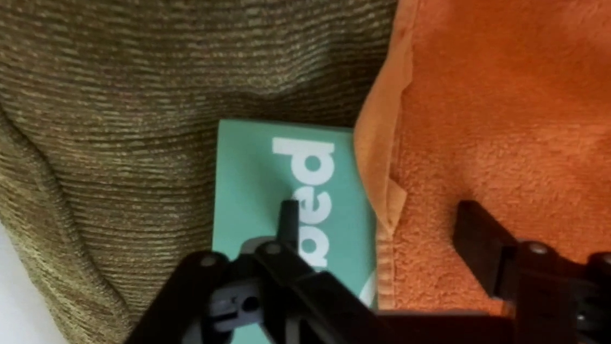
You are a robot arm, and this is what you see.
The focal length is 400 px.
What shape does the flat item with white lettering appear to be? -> Rectangular
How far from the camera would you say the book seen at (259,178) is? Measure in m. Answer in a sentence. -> The image puts the book seen at (259,178) at a depth of 0.160 m.
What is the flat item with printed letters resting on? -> It is resting on a ribbed, brownish-green fabric.
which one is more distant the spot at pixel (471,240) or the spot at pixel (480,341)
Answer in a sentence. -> Of the spot at pixel (471,240) and the spot at pixel (480,341), the camera is farther from the spot at pixel (471,240).
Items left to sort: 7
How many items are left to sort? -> 7 items
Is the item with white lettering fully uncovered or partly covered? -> It is partly covered by the edge of an orange cloth.
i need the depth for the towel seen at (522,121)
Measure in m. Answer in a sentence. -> Looking through the camera, the towel seen at (522,121) is about 0.159 m away.
